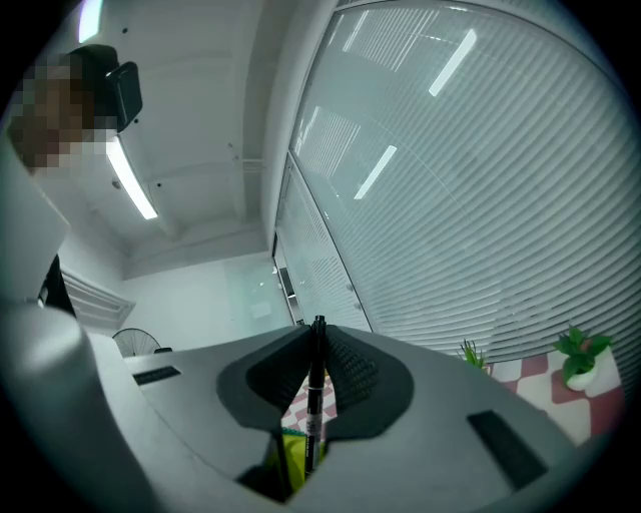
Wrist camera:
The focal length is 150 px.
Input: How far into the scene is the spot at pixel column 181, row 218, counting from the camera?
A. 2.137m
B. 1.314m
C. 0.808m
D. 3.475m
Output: A.
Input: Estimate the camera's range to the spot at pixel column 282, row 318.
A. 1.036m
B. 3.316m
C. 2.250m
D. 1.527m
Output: C.
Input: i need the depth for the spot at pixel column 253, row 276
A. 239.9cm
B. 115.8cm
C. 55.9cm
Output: A.
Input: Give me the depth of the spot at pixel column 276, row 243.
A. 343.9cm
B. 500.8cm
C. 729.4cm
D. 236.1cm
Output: D.
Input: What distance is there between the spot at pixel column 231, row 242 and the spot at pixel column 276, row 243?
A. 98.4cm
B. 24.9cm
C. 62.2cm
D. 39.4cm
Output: A.
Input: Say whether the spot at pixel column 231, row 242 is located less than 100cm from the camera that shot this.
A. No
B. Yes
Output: A.
